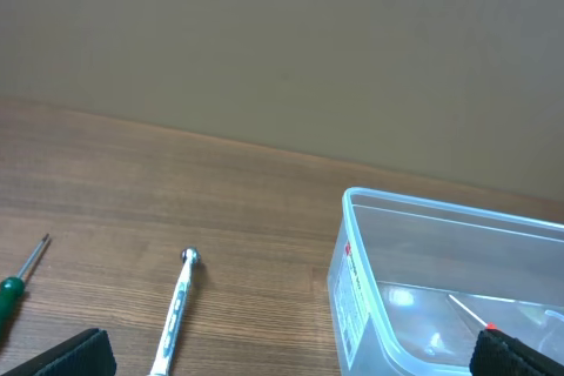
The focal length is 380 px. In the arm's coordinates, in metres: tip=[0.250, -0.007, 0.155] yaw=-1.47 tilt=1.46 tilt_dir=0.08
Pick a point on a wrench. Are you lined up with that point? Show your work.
Wrench: pixel (174, 323)
Spot straight below the gripper: below the image
Gap right in the image ≈ -0.056 m
Gap up in the image ≈ 0.131 m
Image right, in the arm's axes = (cos(yaw), sin(yaw)) = (cos(-1.47), sin(-1.47)) = (0.101, -0.995)
Image up, in the arm's axes = (-sin(yaw), cos(yaw)) = (0.995, 0.101)
Move = gap right * image right + gap up * image up = -0.056 * (0.101, -0.995) + 0.131 * (0.995, 0.101) = (0.125, 0.069) m
Goal = tip + move = (0.250, -0.007) + (0.125, 0.069) = (0.375, 0.062) m
Length of the move = sqrt(0.125^2 + 0.069^2) = 0.143 m
Lined up (within 0.02 m)? 0.143 >= 0.02, so no
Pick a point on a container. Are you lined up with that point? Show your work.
Container: pixel (471, 223)
Spot straight below the gripper: below the image
Gap right in the image ≈ 0.186 m
Gap up in the image ≈ 0.233 m
Image right, in the arm's axes = (cos(yaw), sin(yaw)) = (cos(-1.47), sin(-1.47)) = (0.101, -0.995)
Image up, in the arm's axes = (-sin(yaw), cos(yaw)) = (0.995, 0.101)
Move = gap right * image right + gap up * image up = 0.186 * (0.101, -0.995) + 0.233 * (0.995, 0.101) = (0.251, -0.162) m
Goal = tip + move = (0.250, -0.007) + (0.251, -0.162) = (0.501, -0.169) m
Length of the move = sqrt(0.251^2 + (-0.162)^2) = 0.299 m
Lined up (within 0.02 m)? 0.299 >= 0.02, so no
